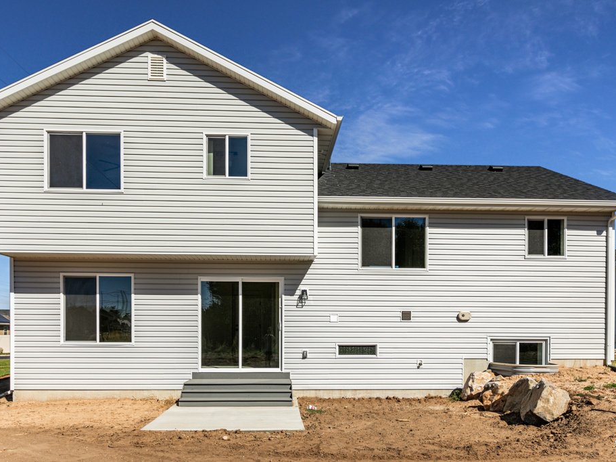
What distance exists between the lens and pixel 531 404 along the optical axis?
8.17 metres

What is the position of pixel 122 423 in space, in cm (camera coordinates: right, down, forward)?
(-347, 358, 846)

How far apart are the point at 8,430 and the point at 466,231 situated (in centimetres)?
1032

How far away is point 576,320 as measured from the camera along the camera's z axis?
36.9ft

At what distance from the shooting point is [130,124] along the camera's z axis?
964 centimetres

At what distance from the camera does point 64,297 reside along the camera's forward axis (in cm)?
1014

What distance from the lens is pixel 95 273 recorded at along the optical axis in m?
10.2

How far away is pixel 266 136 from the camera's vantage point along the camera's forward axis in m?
9.86

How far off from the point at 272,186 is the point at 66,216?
14.2 ft

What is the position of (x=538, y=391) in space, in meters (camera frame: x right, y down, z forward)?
(4.11, 2.87, 8.23)

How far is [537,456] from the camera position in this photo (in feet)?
21.6

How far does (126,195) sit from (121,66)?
281cm

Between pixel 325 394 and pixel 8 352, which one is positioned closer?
pixel 325 394

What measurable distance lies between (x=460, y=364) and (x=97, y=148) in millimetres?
9573

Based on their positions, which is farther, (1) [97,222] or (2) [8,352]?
(2) [8,352]

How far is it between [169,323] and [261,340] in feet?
6.94

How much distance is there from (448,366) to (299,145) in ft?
20.6

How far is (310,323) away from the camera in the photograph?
10.7 metres

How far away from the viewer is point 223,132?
32.1 ft

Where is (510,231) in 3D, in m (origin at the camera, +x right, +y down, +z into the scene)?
(4.94, 0.02, 11.24)
